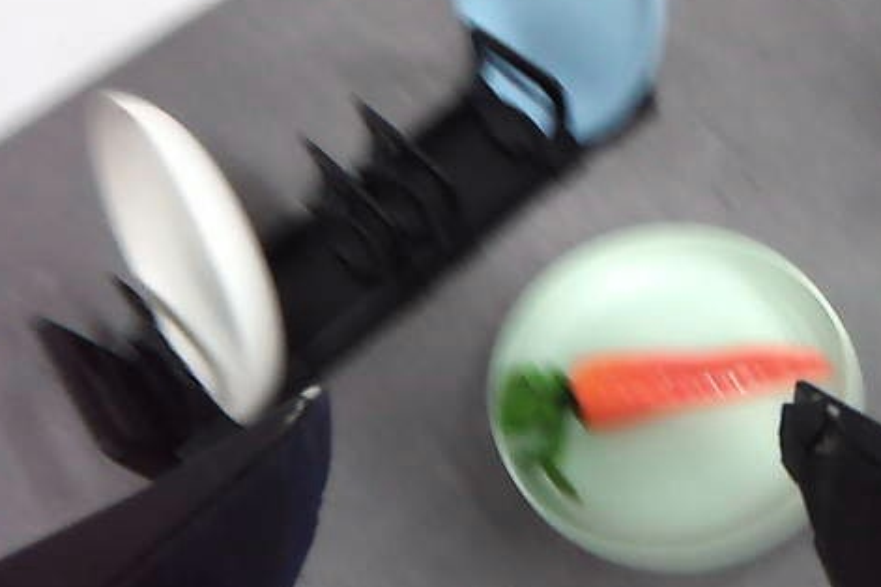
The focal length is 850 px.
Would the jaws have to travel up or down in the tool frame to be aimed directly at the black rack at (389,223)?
In the gripper's own frame, pointing straight at the black rack at (389,223) requires the gripper to move down.
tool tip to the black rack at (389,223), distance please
The black rack at (389,223) lies roughly 42.5 cm from the fingertips.
